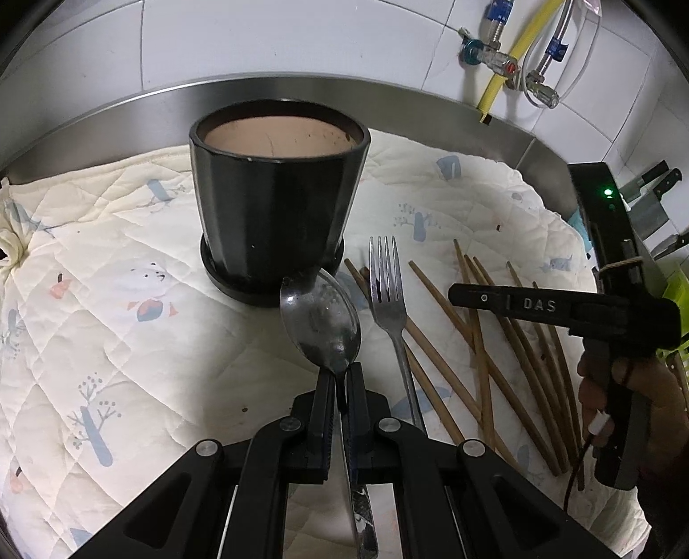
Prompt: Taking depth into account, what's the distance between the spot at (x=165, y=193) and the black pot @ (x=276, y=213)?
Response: approx. 18.7 cm

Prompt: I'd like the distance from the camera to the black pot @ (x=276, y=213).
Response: approx. 13.0 cm

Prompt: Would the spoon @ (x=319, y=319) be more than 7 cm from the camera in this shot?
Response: yes

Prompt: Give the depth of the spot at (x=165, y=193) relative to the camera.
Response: approx. 22.7 cm

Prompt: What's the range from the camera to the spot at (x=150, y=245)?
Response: approx. 19.4 cm

